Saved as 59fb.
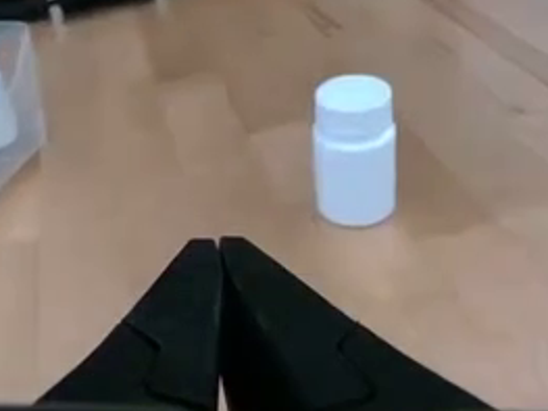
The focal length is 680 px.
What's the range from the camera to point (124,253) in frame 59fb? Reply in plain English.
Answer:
Estimated at 364 mm.
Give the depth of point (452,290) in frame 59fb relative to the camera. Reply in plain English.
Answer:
The depth is 330 mm.
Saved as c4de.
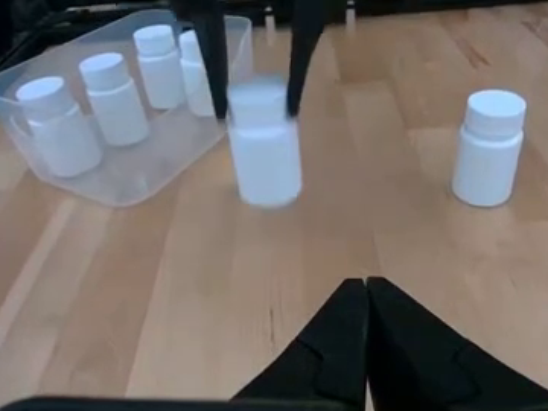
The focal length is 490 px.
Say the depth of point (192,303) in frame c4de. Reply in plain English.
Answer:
About 294 mm from the camera.
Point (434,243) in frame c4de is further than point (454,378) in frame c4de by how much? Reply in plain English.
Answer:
Around 250 mm deeper.
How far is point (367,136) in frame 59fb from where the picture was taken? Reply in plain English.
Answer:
337 mm or so.
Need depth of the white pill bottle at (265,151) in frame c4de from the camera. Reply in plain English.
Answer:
Somewhere near 286 mm.
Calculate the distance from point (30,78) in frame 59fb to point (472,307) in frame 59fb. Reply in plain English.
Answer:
About 301 mm, straight-line.
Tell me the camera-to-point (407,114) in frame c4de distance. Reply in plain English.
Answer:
The camera is 443 mm from point (407,114) in frame c4de.
